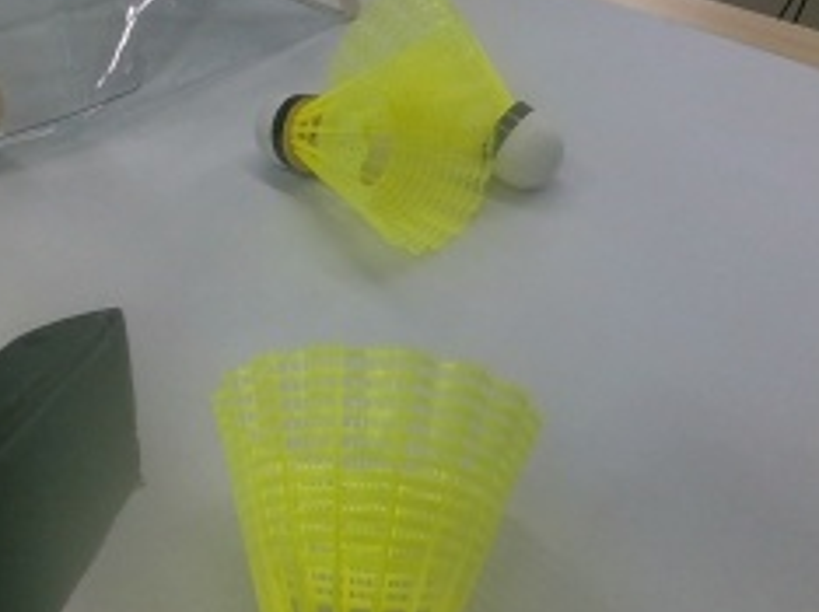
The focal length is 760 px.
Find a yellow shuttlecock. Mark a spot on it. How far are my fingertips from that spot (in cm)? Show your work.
Where the fingertips would meet: pixel (478, 330), depth: about 11.2 cm
Yellow shuttlecock: pixel (418, 127), depth: about 26.0 cm
Ahead = object depth - fingertip depth = 26.0 - 11.2 = 14.8 cm
Right of the fingertips: about -0.9 cm
Down from the fingertips: about -6.1 cm
Distance = sqrt(ahead^2 + right^2 + down^2) = sqrt(14.8^2 + (-0.9)^2 + (-6.1)^2) = 16.0 cm
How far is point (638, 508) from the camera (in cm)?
17.7
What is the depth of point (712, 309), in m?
0.228
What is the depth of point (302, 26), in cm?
36.8
